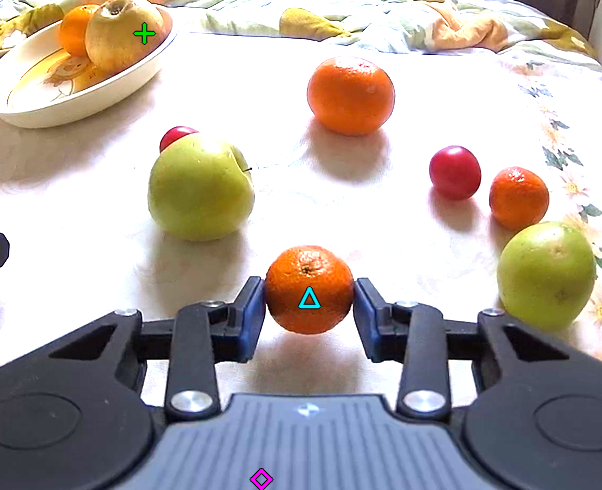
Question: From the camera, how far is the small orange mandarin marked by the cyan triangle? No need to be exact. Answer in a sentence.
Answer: Relative to the camera, the small orange mandarin marked by the cyan triangle sits at a depth of 0.13 metres.

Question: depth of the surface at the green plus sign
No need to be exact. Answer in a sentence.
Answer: Looking through the camera, the surface at the green plus sign is about 0.26 metres away.

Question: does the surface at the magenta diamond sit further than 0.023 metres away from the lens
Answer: yes

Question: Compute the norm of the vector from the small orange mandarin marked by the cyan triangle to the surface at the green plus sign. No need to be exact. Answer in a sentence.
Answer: In the real scene, the small orange mandarin marked by the cyan triangle and the surface at the green plus sign are separated by 0.26 metres, point to point.

